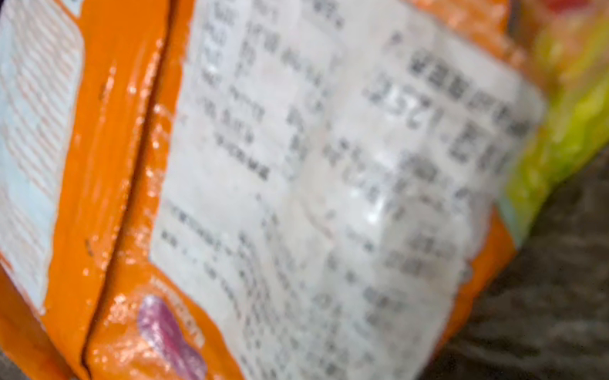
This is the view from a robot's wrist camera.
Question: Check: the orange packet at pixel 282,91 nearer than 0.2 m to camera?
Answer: Yes

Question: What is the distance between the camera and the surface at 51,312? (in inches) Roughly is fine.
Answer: 4 in

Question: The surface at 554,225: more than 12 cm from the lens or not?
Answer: No

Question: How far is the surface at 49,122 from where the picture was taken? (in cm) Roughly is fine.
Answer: 9 cm

